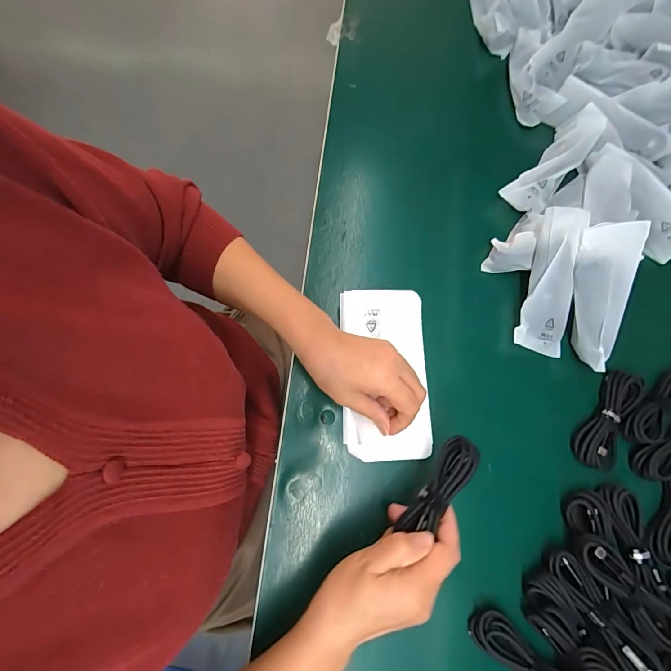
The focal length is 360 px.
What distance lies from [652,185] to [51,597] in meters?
0.627

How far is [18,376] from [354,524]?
306mm

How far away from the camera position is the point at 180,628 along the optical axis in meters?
0.214

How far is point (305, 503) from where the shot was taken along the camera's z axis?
36.0 centimetres

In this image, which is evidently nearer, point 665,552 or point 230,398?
point 230,398

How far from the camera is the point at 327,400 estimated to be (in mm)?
385

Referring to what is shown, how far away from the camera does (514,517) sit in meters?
0.421

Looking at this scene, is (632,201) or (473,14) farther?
(473,14)

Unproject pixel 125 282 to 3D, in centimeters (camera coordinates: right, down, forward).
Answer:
(-13.2, -3.3, 22.5)

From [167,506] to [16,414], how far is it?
9.6cm

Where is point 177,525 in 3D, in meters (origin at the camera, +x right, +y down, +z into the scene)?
(-0.095, 0.114, 0.217)

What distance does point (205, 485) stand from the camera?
0.768 feet

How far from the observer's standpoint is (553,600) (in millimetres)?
330

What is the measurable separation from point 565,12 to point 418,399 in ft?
1.814

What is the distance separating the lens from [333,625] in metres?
0.259

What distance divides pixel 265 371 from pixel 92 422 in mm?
254

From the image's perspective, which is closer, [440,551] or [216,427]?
[216,427]

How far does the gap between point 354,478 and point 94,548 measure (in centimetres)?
23.7

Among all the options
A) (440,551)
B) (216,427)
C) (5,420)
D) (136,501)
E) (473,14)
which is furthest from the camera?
(473,14)

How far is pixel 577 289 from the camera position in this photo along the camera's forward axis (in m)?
0.388

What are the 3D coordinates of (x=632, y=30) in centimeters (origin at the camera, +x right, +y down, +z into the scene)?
(37.8, -38.9, 45.8)

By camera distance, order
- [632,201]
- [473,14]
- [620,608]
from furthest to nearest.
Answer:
[473,14] → [632,201] → [620,608]

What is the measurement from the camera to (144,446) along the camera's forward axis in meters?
0.204
